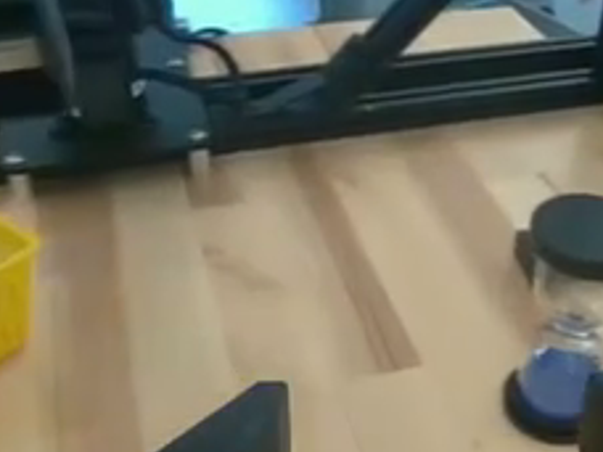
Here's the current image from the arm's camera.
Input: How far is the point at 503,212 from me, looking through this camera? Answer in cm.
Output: 50.0 centimeters.
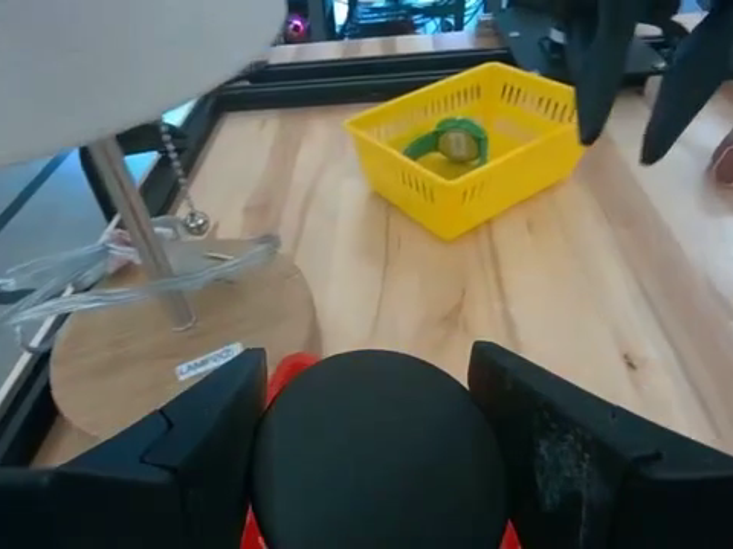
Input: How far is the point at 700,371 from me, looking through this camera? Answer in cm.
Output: 25.6 centimeters.
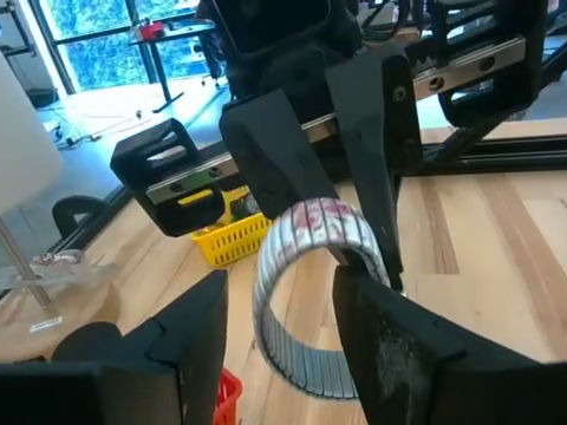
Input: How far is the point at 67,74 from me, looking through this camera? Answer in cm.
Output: 441.0 centimeters.
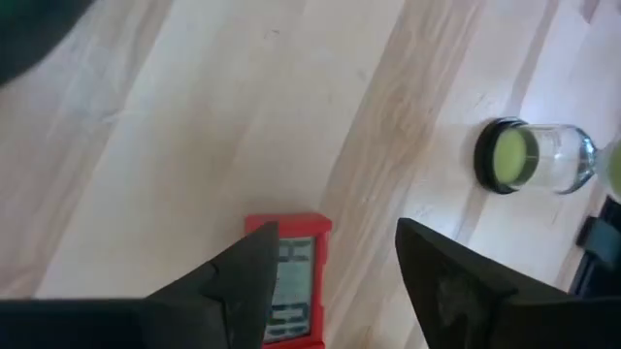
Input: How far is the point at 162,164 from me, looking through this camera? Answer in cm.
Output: 12.1 centimeters.
